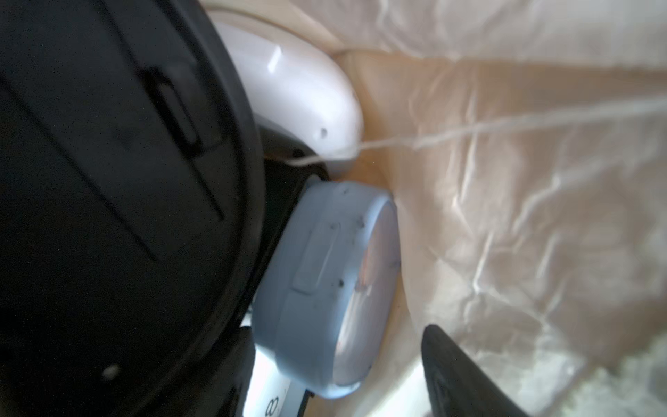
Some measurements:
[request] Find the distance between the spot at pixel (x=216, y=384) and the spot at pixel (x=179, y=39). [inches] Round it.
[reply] 4
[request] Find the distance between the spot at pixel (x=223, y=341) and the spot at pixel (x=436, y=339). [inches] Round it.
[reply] 3
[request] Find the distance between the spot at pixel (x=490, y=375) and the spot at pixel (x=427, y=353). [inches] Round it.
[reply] 3
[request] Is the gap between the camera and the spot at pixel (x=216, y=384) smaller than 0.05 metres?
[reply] No
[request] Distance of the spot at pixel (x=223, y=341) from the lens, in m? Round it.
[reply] 0.08
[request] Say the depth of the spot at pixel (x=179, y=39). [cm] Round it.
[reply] 6
